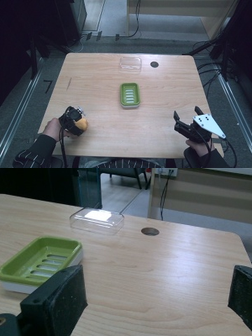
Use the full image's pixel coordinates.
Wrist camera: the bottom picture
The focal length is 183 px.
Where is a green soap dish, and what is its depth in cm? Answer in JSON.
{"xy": [41, 263], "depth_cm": 33.7}
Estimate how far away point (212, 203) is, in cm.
132.2
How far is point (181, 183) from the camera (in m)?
1.291
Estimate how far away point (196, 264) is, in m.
0.388
